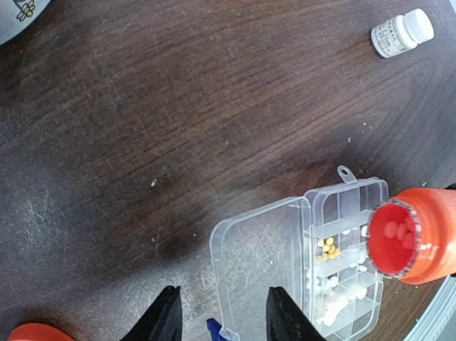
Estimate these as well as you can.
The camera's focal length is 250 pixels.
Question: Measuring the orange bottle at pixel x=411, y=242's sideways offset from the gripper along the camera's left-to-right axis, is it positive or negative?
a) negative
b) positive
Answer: b

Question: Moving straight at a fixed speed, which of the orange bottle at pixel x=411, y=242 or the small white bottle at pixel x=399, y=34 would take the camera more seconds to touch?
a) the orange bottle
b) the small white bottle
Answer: b

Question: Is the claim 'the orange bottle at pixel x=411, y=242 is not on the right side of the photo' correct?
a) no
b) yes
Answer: a

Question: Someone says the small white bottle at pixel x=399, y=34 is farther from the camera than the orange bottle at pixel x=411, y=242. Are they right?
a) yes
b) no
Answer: a

